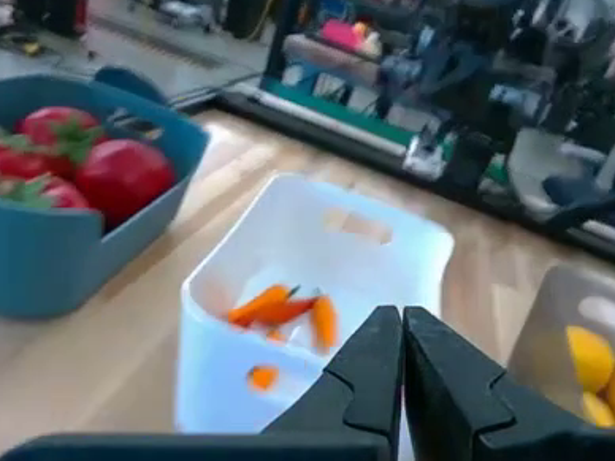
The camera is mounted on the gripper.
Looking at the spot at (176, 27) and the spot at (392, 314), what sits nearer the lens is the spot at (392, 314).
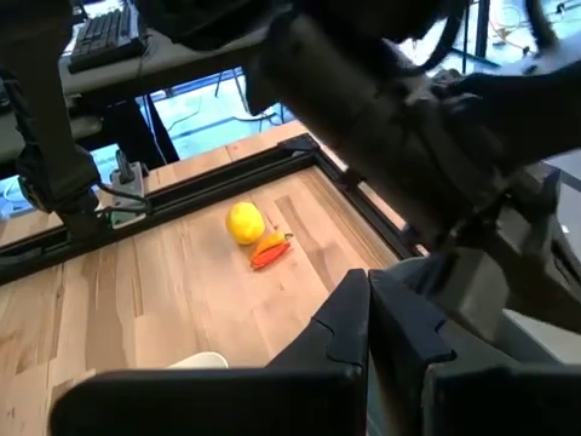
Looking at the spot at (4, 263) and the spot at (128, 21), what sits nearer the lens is the spot at (4, 263).
